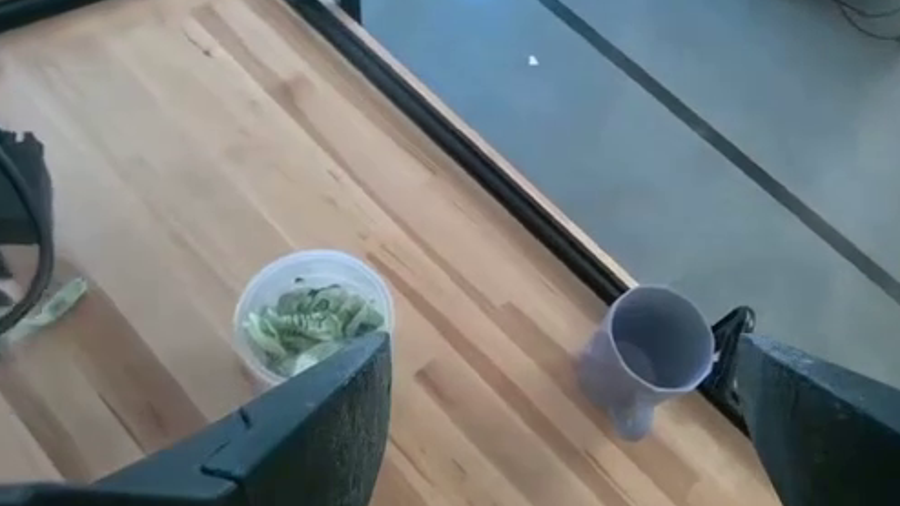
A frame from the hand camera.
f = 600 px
the cup side relative to gripper (left/right) - Right
wrist-cam vertical offset from the gripper's centerline to the cup - Down by 20.6 centimetres
tool tip to the cup along axis - 35.3 centimetres
